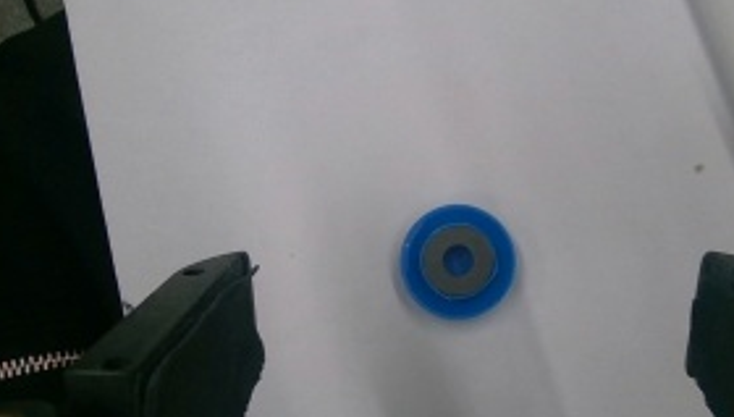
Q1. How far from the camera would you say pixel [614, 384] is? Measure in centimeters.
A1. Approximately 13.7 centimetres.

Q2. From this vantage point, how far off is pixel [360, 22]? Measure in centimeters.
A2. Approximately 16.8 centimetres.

Q3. Between pixel [56, 156] and pixel [124, 224], how far is it? Measure in centimeters.
A3. Approximately 10.1 centimetres.

